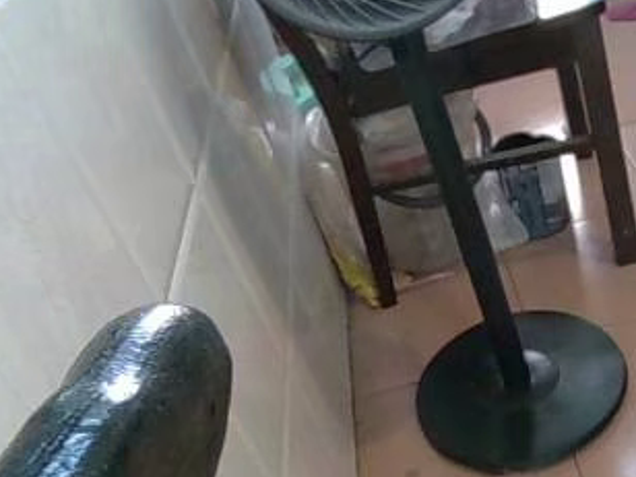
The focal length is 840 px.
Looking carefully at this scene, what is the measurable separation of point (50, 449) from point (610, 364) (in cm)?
105.1

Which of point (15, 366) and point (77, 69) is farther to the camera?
point (77, 69)

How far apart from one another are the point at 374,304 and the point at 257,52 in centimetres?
41.2

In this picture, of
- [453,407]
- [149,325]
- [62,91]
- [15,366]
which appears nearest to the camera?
[149,325]

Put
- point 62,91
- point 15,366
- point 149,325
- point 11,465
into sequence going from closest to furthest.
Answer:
point 11,465 < point 149,325 < point 15,366 < point 62,91

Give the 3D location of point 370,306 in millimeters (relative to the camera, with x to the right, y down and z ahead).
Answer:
(84, 108, 1331)

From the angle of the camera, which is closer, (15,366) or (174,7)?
(15,366)

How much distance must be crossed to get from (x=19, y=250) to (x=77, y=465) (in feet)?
1.42

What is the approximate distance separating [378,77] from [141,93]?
0.41m

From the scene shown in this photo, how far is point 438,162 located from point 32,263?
0.51m

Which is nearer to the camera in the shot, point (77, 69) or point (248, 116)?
point (77, 69)

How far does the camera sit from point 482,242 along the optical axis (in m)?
0.95

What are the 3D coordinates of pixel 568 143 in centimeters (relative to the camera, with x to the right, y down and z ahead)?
(33.8, -12.9, 111.8)

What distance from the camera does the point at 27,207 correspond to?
501 millimetres

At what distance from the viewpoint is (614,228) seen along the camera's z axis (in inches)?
46.47

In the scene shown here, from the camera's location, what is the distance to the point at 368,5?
72.2 cm

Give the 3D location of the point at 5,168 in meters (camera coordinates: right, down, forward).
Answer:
(-0.168, -0.037, 0.494)

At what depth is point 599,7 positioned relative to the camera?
1.01m

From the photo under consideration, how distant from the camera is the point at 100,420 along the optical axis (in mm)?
76

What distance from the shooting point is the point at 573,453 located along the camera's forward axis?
0.97 meters

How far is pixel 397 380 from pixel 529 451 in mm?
257

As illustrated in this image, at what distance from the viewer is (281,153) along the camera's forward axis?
1173 mm

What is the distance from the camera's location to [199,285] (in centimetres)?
71.7
